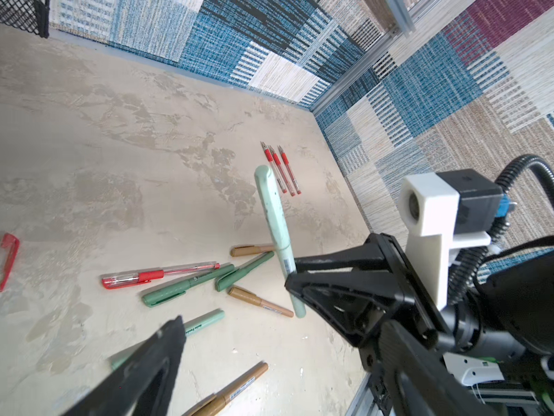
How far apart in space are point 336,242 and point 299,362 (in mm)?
307

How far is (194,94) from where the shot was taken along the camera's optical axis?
0.506m

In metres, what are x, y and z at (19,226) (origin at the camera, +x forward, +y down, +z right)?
(0.252, 0.019, -0.271)

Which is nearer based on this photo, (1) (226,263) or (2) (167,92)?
(1) (226,263)

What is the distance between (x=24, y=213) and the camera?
259mm

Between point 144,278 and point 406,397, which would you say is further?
point 144,278

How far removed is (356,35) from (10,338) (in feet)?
2.953

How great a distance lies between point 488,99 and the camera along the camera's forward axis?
605 millimetres

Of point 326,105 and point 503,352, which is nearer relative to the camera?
point 503,352

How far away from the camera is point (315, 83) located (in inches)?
31.85

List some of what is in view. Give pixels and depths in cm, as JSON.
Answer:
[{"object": "loose red cap", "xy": [8, 259], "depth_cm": 23.7}]

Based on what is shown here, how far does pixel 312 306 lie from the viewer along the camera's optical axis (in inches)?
7.48

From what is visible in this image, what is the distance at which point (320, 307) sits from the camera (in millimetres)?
189

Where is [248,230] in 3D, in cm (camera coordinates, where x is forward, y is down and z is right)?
(45.3, 3.9, -5.6)

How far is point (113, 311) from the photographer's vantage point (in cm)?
27.6

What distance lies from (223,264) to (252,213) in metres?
0.122

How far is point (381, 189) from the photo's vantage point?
821 millimetres

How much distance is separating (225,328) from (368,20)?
81.3 centimetres
